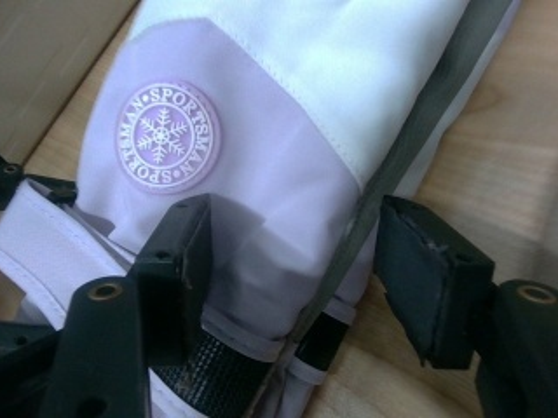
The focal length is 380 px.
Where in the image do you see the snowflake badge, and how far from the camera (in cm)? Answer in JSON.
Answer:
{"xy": [168, 136], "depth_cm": 10.2}

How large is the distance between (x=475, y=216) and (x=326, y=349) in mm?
64

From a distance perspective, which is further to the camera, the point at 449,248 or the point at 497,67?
the point at 497,67

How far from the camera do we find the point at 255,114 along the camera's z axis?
0.10 m

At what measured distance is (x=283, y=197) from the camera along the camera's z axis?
3.73 inches

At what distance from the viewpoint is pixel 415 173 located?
12.9 cm

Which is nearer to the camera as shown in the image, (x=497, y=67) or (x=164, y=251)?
(x=164, y=251)

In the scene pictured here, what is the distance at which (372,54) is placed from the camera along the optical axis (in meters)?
0.09

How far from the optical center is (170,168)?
0.10m

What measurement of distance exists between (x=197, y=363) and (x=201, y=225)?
3.3 cm

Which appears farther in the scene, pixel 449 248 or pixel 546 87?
pixel 546 87

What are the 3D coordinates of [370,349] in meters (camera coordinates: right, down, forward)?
(0.029, 0.045, 0.123)

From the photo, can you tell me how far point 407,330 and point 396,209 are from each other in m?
0.03

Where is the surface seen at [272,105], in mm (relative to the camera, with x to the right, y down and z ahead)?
(-2, -27, 97)

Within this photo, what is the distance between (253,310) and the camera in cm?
9.4

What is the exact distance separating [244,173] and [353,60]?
0.04m

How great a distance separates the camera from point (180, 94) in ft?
0.34

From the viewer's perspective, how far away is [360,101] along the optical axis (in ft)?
0.30
